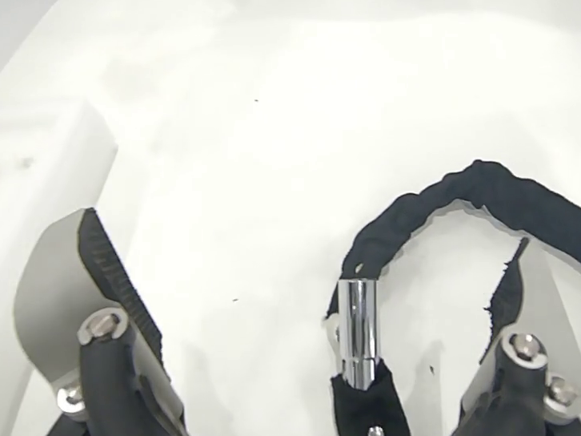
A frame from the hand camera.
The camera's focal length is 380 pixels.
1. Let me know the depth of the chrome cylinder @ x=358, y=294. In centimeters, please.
The chrome cylinder @ x=358, y=294 sits about 17.2 cm away.
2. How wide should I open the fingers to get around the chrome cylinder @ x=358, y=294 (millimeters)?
I'd say 17 mm.
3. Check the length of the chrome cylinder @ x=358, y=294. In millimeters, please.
48 mm.
